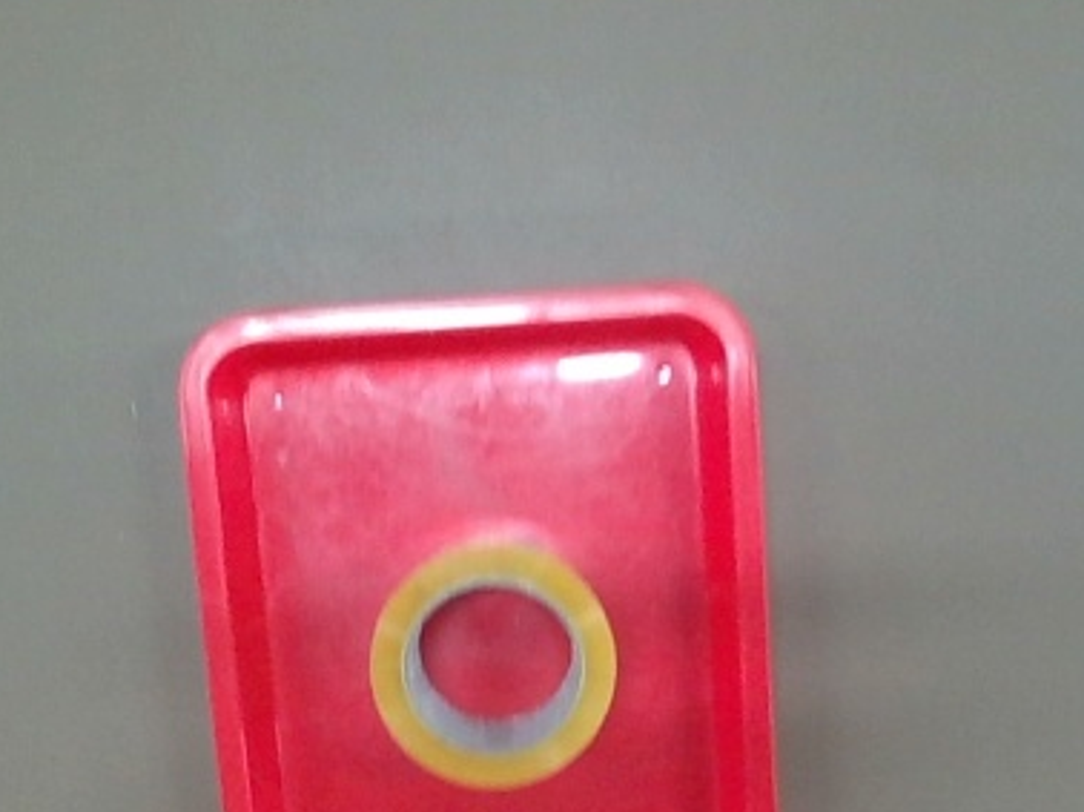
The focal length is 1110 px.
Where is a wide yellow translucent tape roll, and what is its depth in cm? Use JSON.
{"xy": [474, 753], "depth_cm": 51.1}
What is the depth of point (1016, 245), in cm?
53.9
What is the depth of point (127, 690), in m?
0.556
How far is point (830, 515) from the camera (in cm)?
55.2
